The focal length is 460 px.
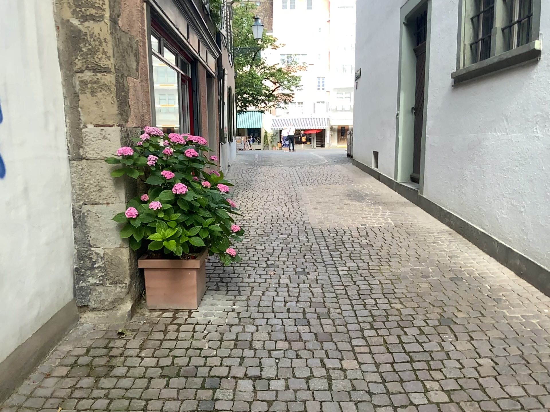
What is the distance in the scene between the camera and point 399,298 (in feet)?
11.7

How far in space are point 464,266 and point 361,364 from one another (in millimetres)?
2004

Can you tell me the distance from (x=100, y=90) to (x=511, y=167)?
343cm

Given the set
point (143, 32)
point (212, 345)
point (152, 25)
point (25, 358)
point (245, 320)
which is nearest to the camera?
point (25, 358)

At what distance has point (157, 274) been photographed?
3.41 m

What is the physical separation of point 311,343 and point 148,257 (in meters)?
1.38

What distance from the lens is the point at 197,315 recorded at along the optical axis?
3.28m

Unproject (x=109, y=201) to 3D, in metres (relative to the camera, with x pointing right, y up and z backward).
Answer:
(-1.09, 0.03, -3.10)

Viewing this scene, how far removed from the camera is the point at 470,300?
3443 millimetres

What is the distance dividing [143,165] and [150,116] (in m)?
0.79

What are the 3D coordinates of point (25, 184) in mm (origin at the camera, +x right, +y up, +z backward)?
(-1334, 118, -2496)

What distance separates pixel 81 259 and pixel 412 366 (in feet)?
7.33

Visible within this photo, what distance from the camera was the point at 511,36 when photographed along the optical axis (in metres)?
4.02

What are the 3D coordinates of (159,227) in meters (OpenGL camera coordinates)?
(-0.75, -0.14, -3.06)

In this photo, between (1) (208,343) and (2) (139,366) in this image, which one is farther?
(1) (208,343)

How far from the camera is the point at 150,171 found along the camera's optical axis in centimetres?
316

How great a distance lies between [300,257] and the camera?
4.62 metres

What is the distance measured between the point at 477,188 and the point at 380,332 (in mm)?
2477

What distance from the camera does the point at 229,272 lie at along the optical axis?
13.5 feet

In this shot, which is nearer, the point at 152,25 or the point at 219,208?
the point at 219,208

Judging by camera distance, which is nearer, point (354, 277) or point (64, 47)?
point (64, 47)

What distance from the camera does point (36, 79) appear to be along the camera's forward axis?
103 inches

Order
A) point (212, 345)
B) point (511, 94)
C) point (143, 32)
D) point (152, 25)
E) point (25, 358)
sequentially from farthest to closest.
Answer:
point (152, 25)
point (511, 94)
point (143, 32)
point (212, 345)
point (25, 358)
